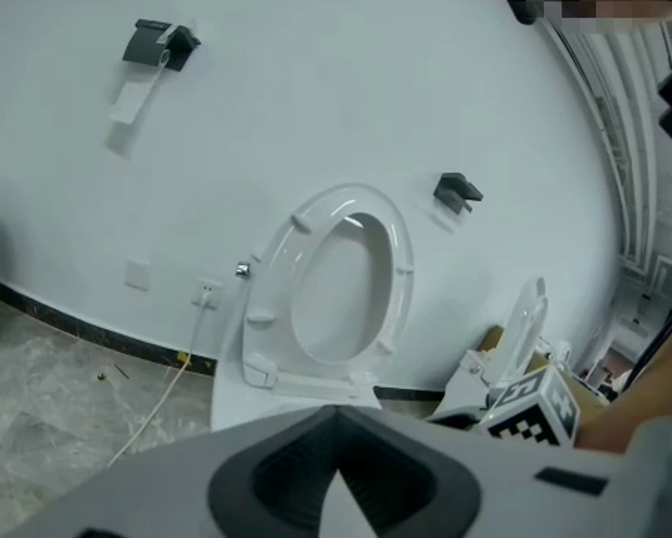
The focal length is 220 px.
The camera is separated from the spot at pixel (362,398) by 0.487 metres.
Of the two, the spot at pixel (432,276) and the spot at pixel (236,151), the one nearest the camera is the spot at pixel (236,151).
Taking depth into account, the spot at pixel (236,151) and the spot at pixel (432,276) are 0.910 metres apart.
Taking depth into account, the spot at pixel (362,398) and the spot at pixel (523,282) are 1.394 metres apart.
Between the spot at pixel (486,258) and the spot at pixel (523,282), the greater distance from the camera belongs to the spot at pixel (523,282).
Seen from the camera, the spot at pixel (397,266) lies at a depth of 0.490 metres.
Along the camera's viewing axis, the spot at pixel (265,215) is 0.705 metres out.
